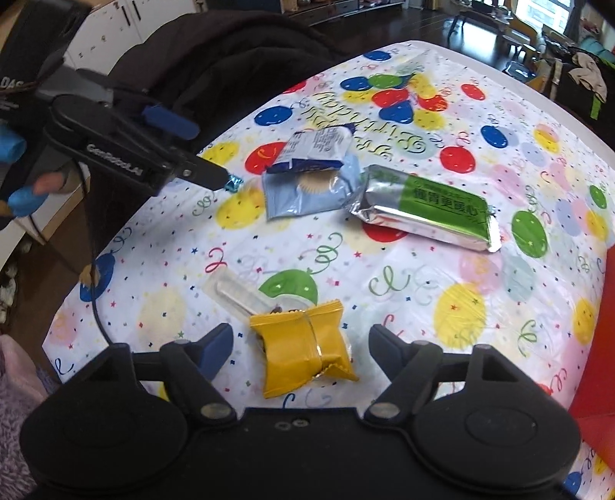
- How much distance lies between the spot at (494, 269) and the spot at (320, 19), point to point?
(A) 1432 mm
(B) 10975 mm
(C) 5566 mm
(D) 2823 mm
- (D) 2823 mm
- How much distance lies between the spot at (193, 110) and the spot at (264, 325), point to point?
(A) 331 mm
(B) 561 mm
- (A) 331 mm
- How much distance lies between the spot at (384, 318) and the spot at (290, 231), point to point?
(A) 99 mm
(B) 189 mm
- (A) 99 mm
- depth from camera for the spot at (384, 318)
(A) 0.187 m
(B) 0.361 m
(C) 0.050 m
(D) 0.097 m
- (A) 0.187 m
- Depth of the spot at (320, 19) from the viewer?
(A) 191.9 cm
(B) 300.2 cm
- (A) 191.9 cm
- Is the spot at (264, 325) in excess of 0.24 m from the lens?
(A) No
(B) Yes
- (A) No
